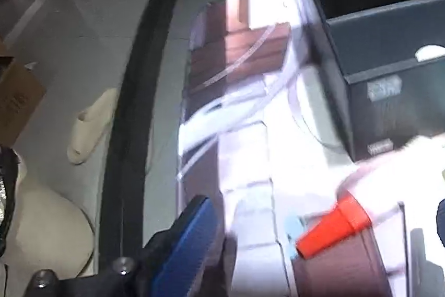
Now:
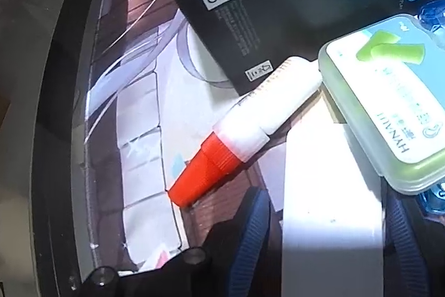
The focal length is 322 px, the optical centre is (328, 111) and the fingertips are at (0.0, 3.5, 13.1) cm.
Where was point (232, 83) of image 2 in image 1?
[346, 149]
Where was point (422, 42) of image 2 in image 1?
out of view
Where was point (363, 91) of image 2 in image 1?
out of view
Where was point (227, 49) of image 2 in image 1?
[365, 127]
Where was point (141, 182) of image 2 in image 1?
[248, 230]
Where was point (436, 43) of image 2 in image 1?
out of view
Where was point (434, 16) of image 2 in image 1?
out of view
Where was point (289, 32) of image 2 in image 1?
[421, 119]
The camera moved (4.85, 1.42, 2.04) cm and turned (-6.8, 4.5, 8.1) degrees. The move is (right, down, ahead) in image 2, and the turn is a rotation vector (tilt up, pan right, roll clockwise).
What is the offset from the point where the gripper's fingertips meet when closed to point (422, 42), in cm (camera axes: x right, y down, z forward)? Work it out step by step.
In image 1: out of view, so can't triangulate
Estimated depth ≈ 13.2 cm
Right of the camera ≈ 4.1 cm
Down from the camera ≈ -3.0 cm
Offset = (right, down, depth) - fingertips = (4.1, -3.0, 13.2) - (0.0, 3.5, 13.1) = (4.1, -6.5, 0.1) cm
Would closing now pinch that exact spot? no
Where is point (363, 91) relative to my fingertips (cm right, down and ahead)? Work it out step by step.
In image 1: out of view, so can't triangulate
Estimated depth ≈ 12.0 cm
Right of the camera = (x - centre x) * depth / focal length = (363 - 328) * 12.0 / 322 = 1.3 cm
Down from the camera = (y - centre y) * depth / focal length = (91 - 111) * 12.0 / 322 = -0.7 cm
Offset = (right, down, depth) - fingertips = (1.3, -0.7, 12.0) - (0.0, 3.5, 13.1) = (1.3, -4.2, -1.1) cm
Would closing now pinch that exact spot? no
